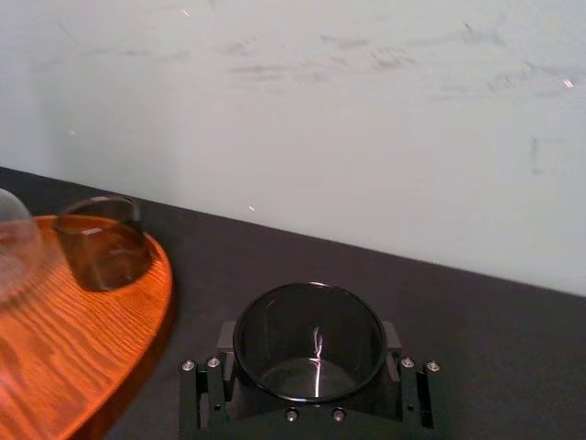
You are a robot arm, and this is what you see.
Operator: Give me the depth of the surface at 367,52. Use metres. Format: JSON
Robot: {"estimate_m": 0.284}
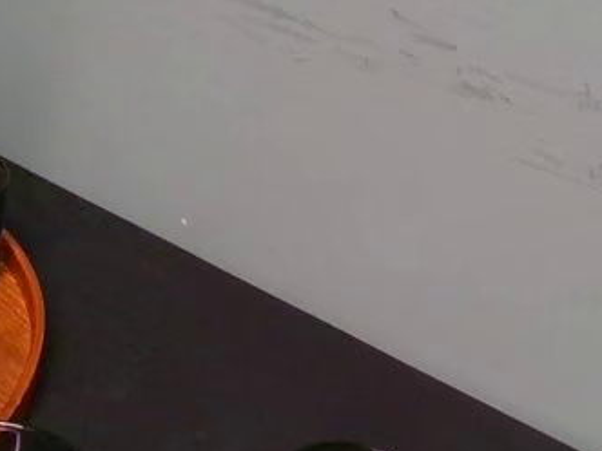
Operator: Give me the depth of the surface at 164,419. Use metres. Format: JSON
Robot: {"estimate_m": 0.336}
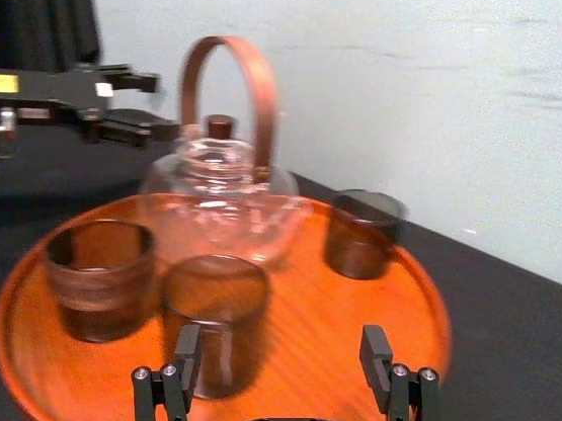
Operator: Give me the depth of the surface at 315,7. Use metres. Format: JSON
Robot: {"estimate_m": 0.511}
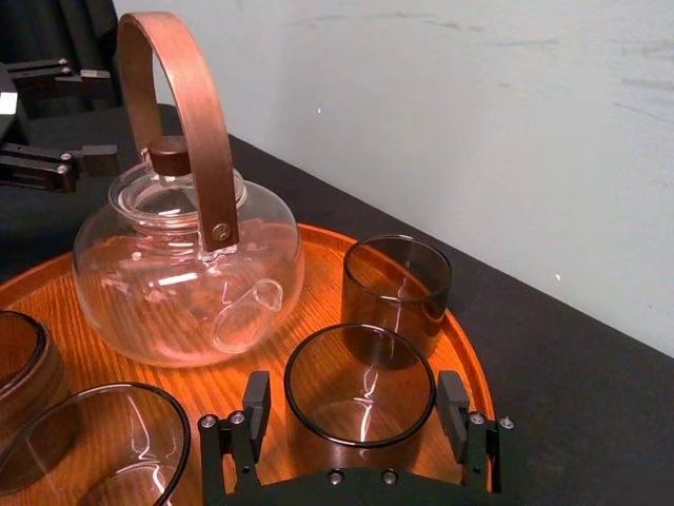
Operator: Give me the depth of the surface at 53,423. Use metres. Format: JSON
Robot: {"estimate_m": 0.165}
